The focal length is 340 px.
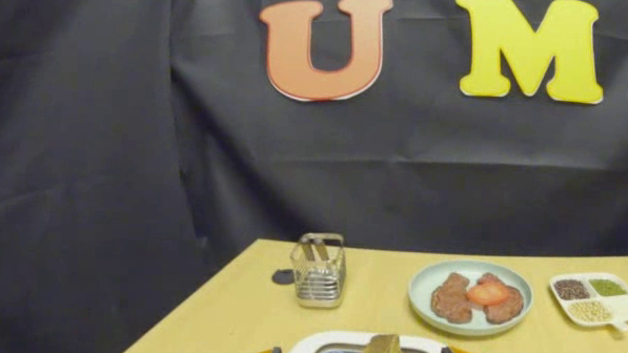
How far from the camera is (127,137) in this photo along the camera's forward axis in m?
0.769

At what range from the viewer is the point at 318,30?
765 mm

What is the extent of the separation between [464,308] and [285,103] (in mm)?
643

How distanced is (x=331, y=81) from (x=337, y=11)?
0.216 metres

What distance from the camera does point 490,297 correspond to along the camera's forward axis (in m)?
0.436

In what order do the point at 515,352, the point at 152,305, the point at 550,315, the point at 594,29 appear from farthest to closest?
the point at 152,305, the point at 594,29, the point at 550,315, the point at 515,352

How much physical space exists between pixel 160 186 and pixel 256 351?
612mm

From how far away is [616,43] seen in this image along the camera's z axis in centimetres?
51.1

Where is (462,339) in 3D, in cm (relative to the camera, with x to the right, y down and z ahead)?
(19.5, 25.6, 37.8)

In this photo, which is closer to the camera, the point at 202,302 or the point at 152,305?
the point at 202,302

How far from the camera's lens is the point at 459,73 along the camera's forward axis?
0.678 m

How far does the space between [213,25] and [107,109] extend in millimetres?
374

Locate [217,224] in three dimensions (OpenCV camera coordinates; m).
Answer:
(-0.279, 0.149, 0.929)

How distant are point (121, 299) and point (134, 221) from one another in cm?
24.1

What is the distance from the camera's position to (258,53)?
0.814 m

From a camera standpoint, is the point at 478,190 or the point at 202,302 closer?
the point at 202,302

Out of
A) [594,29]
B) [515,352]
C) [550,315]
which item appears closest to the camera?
[515,352]

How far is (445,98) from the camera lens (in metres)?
0.696

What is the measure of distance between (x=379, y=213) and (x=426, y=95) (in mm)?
334

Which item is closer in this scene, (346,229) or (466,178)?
(466,178)

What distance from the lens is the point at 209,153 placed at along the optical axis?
2.923ft

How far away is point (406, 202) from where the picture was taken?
2.479 feet

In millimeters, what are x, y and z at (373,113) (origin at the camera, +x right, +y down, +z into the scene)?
(132, -164, 751)
